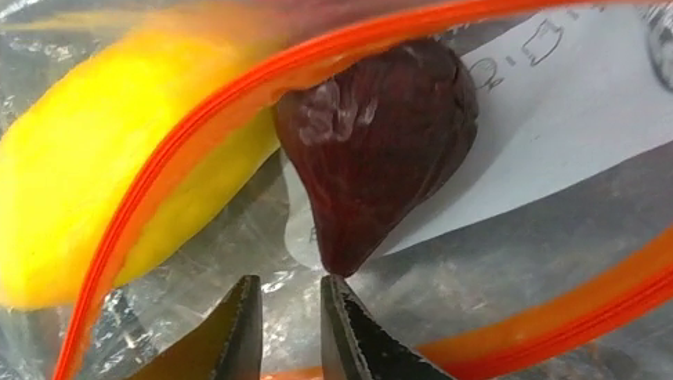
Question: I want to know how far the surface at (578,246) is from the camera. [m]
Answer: I'd say 0.157 m.

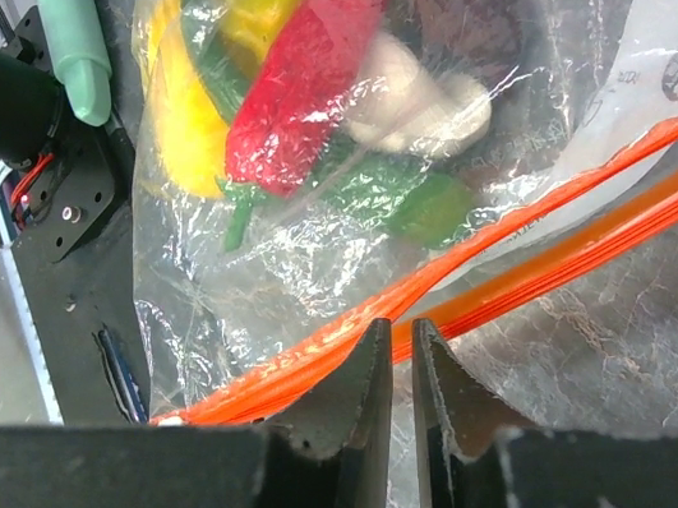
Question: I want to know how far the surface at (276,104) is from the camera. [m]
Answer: I'd say 0.199 m.

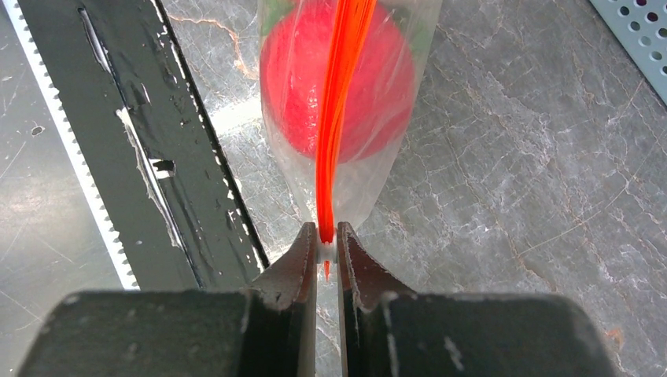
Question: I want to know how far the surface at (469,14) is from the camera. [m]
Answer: I'd say 0.299 m.

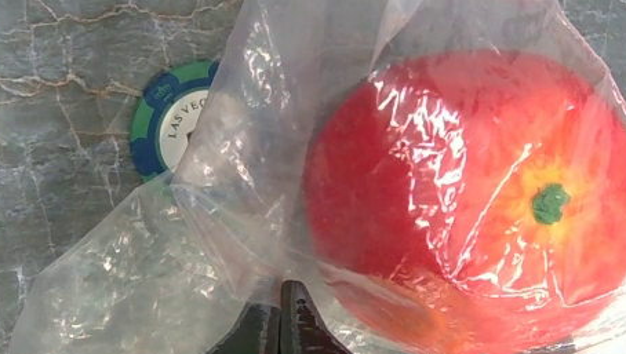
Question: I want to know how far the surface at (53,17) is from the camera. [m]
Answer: I'd say 0.139 m.

